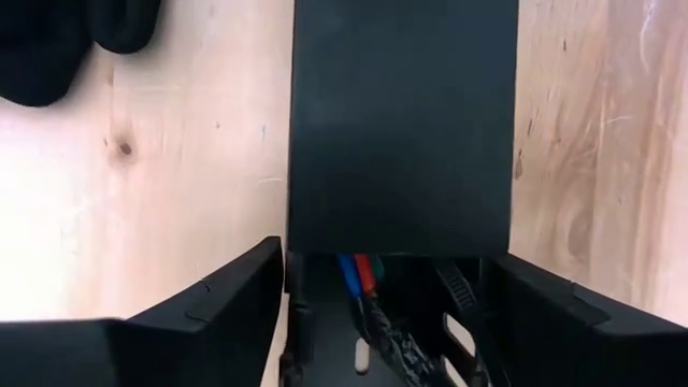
If the gripper were to line up with the ridged strap at column 457, row 289, would it shift left or right? Return JSON.
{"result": "right"}
